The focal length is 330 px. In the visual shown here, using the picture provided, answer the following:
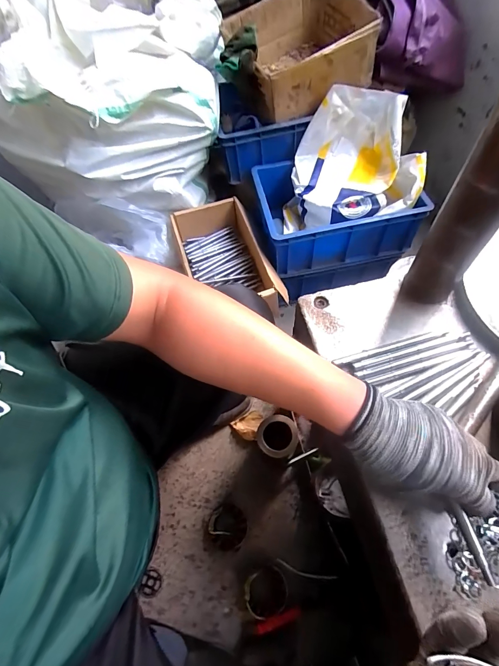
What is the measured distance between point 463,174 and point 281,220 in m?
0.633

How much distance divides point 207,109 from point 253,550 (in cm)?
100.7

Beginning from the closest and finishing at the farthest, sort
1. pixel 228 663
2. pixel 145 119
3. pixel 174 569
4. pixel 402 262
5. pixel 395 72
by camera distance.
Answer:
pixel 402 262 → pixel 228 663 → pixel 174 569 → pixel 145 119 → pixel 395 72

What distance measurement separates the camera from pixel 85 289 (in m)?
0.295

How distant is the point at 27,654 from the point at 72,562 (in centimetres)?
6.2

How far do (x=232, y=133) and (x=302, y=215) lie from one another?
28.4cm

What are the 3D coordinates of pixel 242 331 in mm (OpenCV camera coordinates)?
(-8, -2, 349)

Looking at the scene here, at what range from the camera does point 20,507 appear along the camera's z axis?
248mm

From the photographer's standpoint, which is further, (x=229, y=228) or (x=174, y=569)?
(x=229, y=228)

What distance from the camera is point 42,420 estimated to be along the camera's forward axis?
26.1 cm

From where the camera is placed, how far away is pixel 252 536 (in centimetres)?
72.6

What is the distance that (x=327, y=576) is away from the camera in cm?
67.6

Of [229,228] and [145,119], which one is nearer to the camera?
[145,119]

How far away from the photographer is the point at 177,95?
77.1 centimetres

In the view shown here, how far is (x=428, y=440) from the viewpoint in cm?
30.2

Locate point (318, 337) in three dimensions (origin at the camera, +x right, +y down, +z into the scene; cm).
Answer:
(9.7, 0.6, 46.7)

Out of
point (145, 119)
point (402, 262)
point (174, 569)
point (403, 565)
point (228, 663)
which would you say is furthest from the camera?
point (145, 119)

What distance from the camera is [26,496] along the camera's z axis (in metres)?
0.252

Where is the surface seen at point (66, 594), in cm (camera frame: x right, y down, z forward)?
(-15.5, 22.2, 28.3)

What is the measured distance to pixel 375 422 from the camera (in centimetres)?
30.8

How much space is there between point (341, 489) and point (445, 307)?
1.518ft

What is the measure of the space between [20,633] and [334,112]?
40.37 inches

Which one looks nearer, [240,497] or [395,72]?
[240,497]
